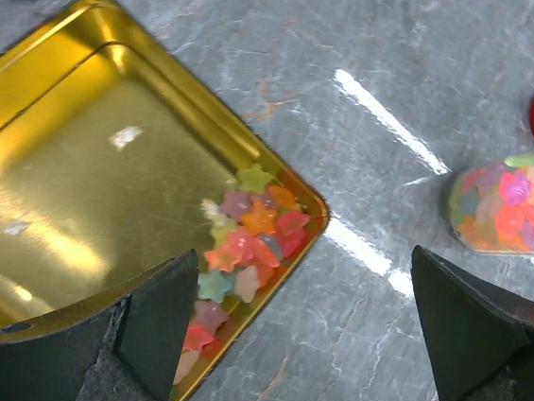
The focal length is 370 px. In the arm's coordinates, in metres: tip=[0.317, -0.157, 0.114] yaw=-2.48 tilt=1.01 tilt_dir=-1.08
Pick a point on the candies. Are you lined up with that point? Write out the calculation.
Candies: at (244, 249)
Where the gripper would land if it went straight down: (270, 256)
Error right in the image ≈ -0.016 m
Error up in the image ≈ 0.004 m
Image right, in the arm's axes = (cos(yaw), sin(yaw)) = (cos(-2.48), sin(-2.48)) = (-0.789, -0.614)
Image up, in the arm's axes = (-sin(yaw), cos(yaw)) = (0.614, -0.789)
Move = error right × image right + error up × image up = -0.016 × (-0.789, -0.614) + 0.004 × (0.614, -0.789) = (0.015, 0.007) m
New position = tip + move = (0.317, -0.157) + (0.015, 0.007) = (0.332, -0.150) m
Length of the move = √(0.015² + 0.007²) = 0.017 m
Lined up (within 0.02 m)? 0.017 < 0.02, so yes
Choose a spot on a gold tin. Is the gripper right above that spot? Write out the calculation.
Gold tin: at (85, 164)
Where the gripper would land if it went straight down: (270, 256)
Error right in the image ≈ -0.109 m
Error up in the image ≈ 0.054 m
Image right, in the arm's axes = (cos(yaw), sin(yaw)) = (cos(-2.48), sin(-2.48)) = (-0.789, -0.614)
Image up, in the arm's axes = (-sin(yaw), cos(yaw)) = (0.614, -0.789)
Move = error right × image right + error up × image up = -0.109 × (-0.789, -0.614) + 0.054 × (0.614, -0.789) = (0.119, 0.024) m
New position = tip + move = (0.317, -0.157) + (0.119, 0.024) = (0.436, -0.133) m
Length of the move = √(0.119² + 0.024²) = 0.121 m
Lined up (within 0.02 m)? 0.121 ≥ 0.02, so no
